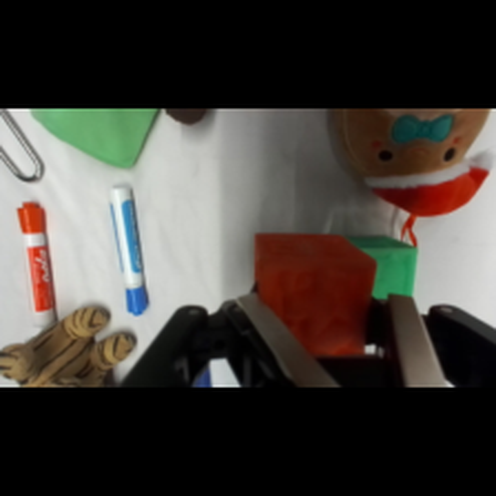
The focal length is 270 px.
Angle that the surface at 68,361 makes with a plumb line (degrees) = 18
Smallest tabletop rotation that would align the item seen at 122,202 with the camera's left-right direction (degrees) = 87
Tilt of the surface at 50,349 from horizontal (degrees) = 70
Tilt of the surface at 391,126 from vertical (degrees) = 54
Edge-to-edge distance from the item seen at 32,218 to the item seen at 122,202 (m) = 0.072
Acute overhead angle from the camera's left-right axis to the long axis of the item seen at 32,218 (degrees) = 88
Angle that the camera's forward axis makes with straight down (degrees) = 11
